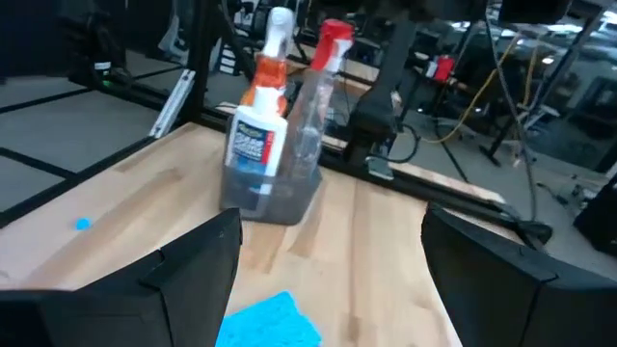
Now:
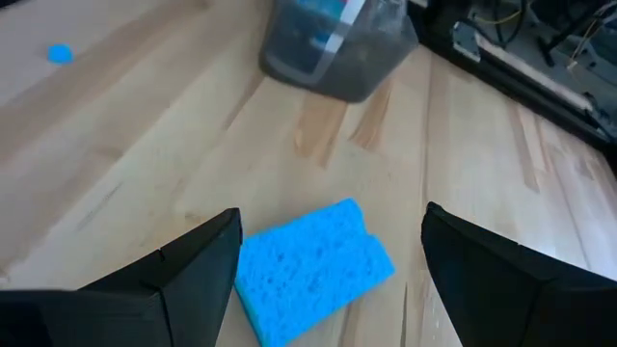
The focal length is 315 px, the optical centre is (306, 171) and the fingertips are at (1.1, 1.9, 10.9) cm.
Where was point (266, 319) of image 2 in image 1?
out of view
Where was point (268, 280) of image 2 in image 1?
out of view
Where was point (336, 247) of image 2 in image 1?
[274, 325]
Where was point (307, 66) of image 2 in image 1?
[251, 206]
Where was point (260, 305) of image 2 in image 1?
out of view
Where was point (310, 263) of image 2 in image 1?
[254, 338]
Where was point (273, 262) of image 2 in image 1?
[227, 339]
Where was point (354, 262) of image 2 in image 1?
[287, 335]
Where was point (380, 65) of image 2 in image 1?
[303, 197]
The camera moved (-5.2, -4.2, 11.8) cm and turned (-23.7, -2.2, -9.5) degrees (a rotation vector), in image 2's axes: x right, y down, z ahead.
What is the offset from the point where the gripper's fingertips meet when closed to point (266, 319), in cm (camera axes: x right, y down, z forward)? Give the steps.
Same point in image 1: out of view, so can't triangulate
Estimated depth ≈ 17.3 cm
Right of the camera = (x − centre x) × depth ÷ focal length = (266 − 306) × 17.3 ÷ 315 = -2.2 cm
Down from the camera = (y − centre y) × depth ÷ focal length = (319 − 171) × 17.3 ÷ 315 = 8.1 cm
Offset = (right, down, depth) − fingertips = (-2.2, 8.1, 17.3) − (1.1, 1.9, 10.9) = (-3.3, 6.2, 6.4) cm
Would closing now pinch that exact spot? no
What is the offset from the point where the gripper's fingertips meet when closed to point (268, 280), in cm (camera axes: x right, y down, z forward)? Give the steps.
Same point in image 1: out of view, so can't triangulate
Estimated depth ≈ 18.4 cm
Right of the camera = (x − centre x) × depth ÷ focal length = (268 − 306) × 18.4 ÷ 315 = -2.2 cm
Down from the camera = (y − centre y) × depth ÷ focal length = (280 − 171) × 18.4 ÷ 315 = 6.4 cm
Offset = (right, down, depth) − fingertips = (-2.2, 6.4, 18.4) − (1.1, 1.9, 10.9) = (-3.3, 4.5, 7.5) cm
Would closing now pinch that exact spot? no
